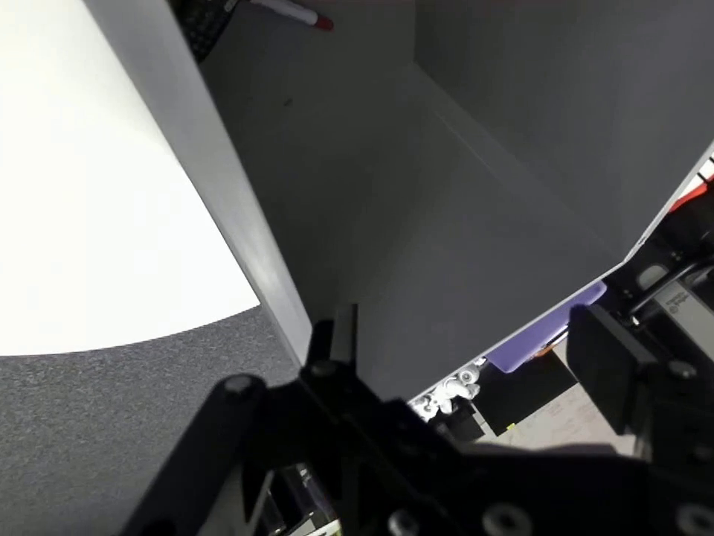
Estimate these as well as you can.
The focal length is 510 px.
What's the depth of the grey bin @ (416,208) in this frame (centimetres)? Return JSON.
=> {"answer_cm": 64.6}
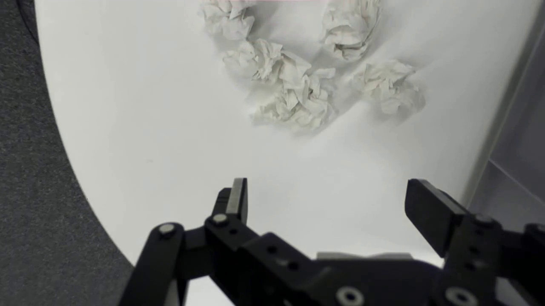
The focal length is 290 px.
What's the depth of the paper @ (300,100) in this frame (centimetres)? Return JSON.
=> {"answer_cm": 26.4}
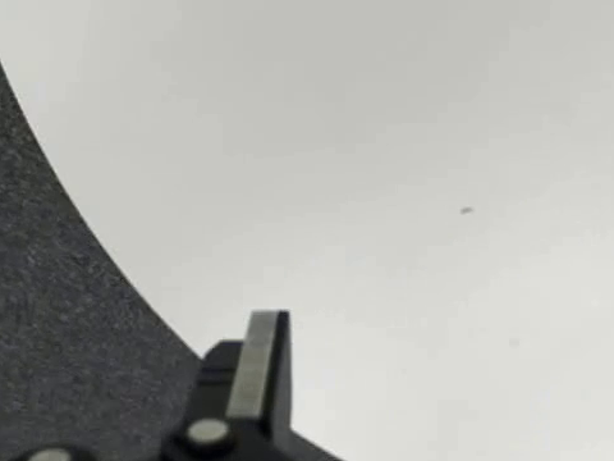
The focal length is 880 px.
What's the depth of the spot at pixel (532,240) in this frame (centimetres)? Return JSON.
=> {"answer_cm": 51.5}
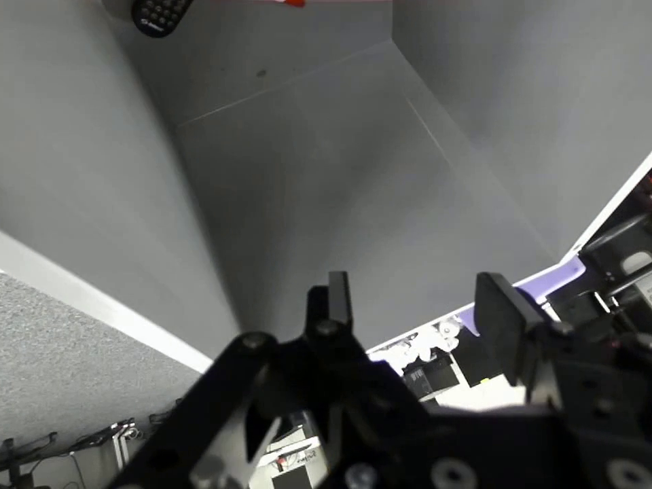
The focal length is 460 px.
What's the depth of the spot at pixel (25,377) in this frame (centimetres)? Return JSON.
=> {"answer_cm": 280.6}
